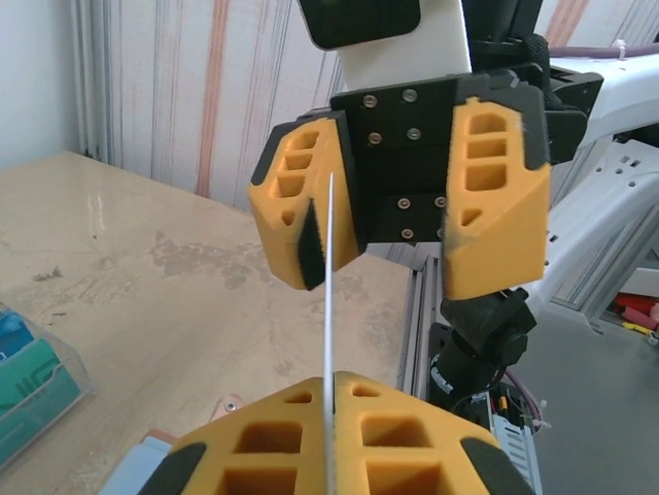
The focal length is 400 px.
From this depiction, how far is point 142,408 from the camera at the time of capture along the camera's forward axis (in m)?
0.37

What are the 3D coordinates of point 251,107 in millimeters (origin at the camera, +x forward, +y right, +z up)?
(737, -136, 252)

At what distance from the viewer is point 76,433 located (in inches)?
13.17

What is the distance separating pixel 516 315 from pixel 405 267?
1.046 ft

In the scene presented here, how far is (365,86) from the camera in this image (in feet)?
0.53

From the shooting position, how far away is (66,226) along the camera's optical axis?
57.7cm

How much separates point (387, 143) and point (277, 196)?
5.8cm

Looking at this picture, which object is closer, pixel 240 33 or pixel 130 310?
pixel 130 310

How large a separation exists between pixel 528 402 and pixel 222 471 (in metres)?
0.52

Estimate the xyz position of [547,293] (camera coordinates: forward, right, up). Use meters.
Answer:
(0.398, 0.222, -0.048)

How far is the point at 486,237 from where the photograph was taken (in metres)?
0.10

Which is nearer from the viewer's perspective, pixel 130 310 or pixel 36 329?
pixel 36 329

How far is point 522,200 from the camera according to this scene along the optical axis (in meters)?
0.10

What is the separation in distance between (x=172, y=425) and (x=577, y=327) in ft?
2.12

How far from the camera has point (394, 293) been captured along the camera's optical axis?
63.1cm

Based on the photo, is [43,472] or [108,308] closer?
[43,472]

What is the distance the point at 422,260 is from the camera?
76.8 cm
